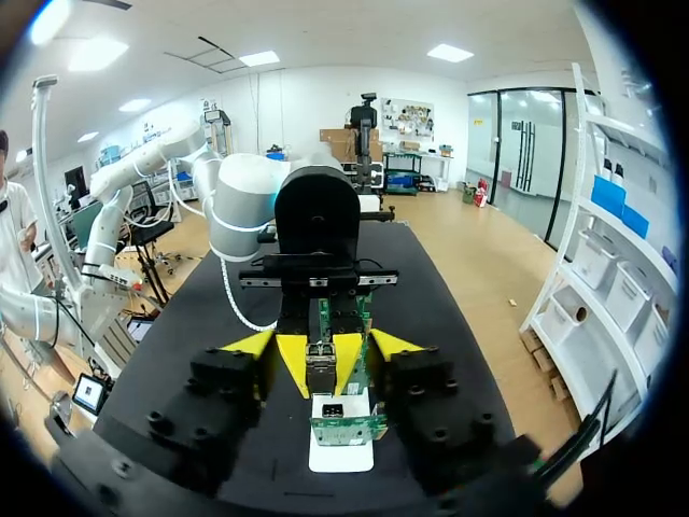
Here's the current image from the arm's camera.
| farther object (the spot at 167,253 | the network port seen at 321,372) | the spot at 167,253 |
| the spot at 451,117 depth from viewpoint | 3.47 meters |
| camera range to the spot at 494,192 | 3.38 meters |
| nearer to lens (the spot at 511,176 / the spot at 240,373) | the spot at 240,373 |
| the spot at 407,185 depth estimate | 3.75 meters |
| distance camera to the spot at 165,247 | 2.42 meters |
